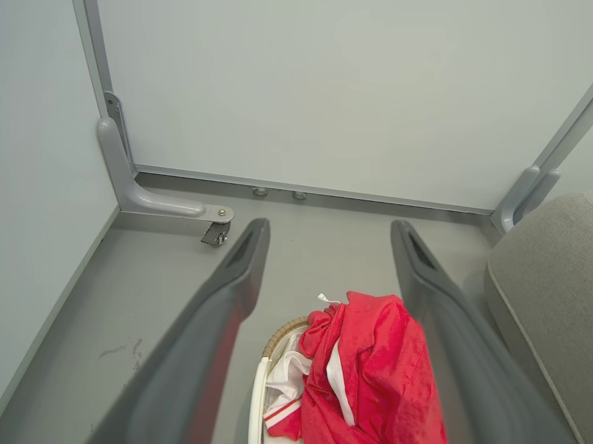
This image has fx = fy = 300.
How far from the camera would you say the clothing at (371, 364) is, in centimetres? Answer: About 36.7 cm
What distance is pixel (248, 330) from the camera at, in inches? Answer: About 21.5 in
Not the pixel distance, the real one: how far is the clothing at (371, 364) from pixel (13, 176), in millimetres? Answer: About 462 mm
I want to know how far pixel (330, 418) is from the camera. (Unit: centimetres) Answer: About 35.8 cm
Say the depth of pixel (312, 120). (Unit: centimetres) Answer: About 62.6 cm
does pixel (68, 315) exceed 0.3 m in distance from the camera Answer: Yes
